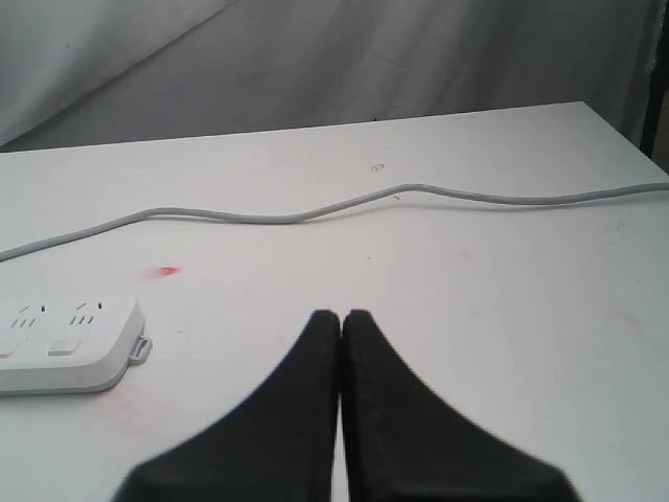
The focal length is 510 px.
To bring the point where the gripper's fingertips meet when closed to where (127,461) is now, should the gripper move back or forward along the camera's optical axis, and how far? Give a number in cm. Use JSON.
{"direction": "forward", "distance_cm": 17.6}

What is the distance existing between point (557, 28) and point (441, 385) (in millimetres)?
791

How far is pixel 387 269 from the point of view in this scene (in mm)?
420

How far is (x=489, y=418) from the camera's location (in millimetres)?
300

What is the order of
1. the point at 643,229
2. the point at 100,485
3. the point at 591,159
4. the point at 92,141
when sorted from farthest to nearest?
the point at 92,141 > the point at 591,159 > the point at 643,229 > the point at 100,485

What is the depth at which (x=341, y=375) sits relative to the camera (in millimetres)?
102

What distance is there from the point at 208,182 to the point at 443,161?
0.260 m

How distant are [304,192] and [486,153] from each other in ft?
0.685

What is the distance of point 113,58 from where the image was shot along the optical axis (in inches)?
35.13

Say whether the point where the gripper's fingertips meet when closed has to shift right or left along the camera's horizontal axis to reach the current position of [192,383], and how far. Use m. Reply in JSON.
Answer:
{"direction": "left", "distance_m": 0.094}

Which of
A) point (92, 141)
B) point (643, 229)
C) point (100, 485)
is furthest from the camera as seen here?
point (92, 141)

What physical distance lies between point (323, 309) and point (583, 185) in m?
0.293

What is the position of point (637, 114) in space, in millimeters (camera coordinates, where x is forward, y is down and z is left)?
(971, -211, -567)

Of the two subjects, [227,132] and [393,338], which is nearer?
[393,338]

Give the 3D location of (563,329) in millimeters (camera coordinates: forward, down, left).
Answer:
(352, 69, -156)

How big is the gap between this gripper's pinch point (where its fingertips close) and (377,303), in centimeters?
27.0

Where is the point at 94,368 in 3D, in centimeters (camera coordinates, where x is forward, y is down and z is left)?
(32.7, 8.9, 15.0)

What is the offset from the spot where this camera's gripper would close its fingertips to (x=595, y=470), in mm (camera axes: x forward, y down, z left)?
(150, 92, -134)

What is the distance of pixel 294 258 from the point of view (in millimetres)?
442

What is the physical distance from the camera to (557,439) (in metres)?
0.286

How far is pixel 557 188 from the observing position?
1.642 feet

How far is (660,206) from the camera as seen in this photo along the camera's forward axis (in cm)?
46.2

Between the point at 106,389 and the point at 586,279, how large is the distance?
35.0 cm

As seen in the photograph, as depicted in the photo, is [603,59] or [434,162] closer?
[434,162]

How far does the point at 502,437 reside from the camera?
29.0 cm

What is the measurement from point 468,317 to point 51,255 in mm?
373

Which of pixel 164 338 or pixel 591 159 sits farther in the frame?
pixel 591 159
